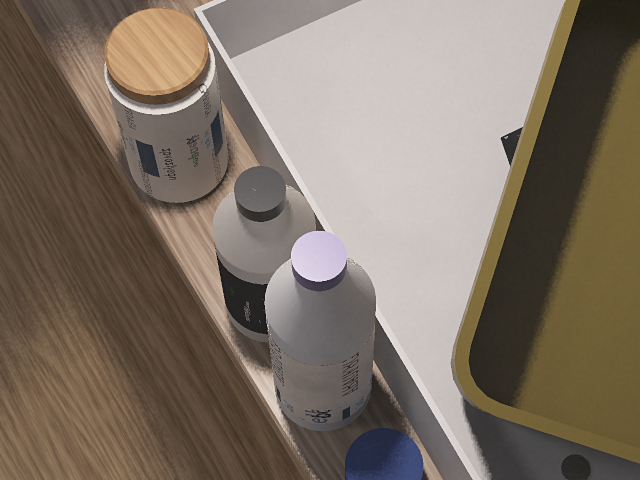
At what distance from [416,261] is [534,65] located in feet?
0.60

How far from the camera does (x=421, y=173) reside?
3.321 ft

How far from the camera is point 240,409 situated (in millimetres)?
1613

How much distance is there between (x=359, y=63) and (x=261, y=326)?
0.23m

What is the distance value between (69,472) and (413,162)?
732 millimetres

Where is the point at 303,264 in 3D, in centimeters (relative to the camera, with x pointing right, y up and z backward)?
(-0.9, -1.3, -76.6)

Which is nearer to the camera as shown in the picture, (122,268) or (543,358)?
(543,358)

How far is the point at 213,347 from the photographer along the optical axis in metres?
1.65

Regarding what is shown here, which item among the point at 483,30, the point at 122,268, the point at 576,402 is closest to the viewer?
the point at 576,402

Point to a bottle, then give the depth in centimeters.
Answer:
(256, 242), 84.8 centimeters

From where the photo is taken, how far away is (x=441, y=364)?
3.115ft

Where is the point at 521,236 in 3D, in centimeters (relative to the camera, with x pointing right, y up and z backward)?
(12.7, 0.2, -90.9)

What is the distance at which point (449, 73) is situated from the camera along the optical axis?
1048mm

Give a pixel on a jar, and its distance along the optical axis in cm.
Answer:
[167,104], 89.2 cm

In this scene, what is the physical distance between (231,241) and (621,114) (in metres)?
0.26

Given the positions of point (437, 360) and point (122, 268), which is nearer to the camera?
point (437, 360)

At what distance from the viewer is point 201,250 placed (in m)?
0.99

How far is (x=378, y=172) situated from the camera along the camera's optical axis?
1013mm

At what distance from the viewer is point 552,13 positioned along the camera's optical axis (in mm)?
1070
